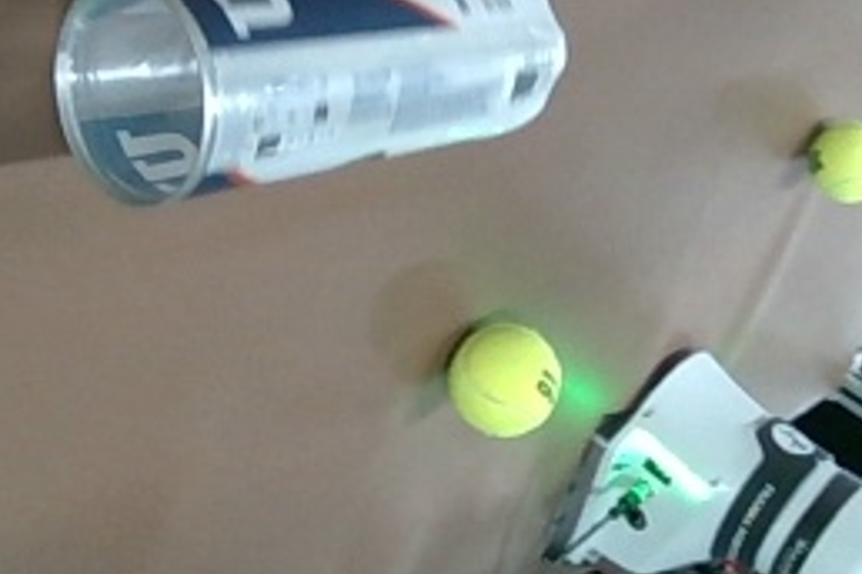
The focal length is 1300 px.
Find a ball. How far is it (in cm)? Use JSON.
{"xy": [502, 372], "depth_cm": 75.2}
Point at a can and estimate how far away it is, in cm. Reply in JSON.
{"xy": [222, 78], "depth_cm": 39.7}
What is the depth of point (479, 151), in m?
0.682
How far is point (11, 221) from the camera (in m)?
0.455
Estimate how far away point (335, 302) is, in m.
0.650
